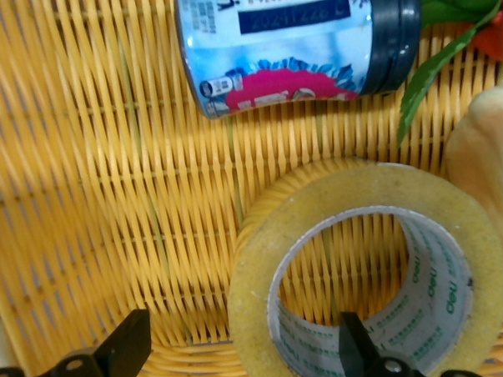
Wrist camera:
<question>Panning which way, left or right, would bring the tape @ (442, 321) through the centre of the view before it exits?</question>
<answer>right</answer>
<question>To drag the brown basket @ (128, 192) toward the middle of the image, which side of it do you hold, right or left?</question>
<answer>right</answer>
